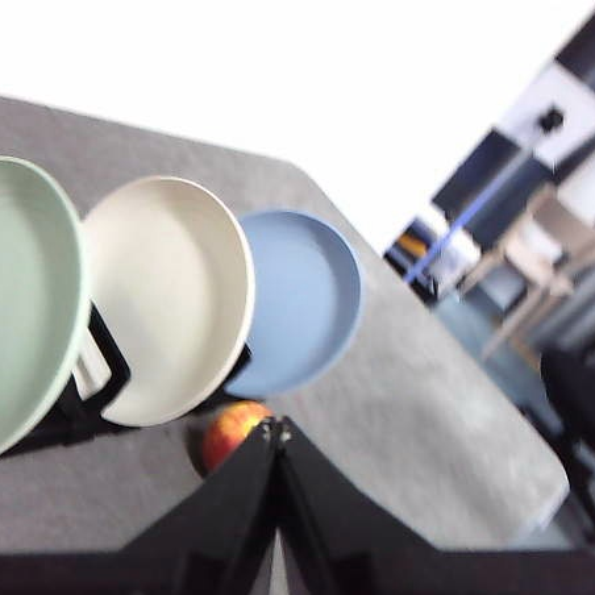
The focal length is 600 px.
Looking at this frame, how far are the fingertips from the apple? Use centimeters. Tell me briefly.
Around 37.7 centimeters to the apple.

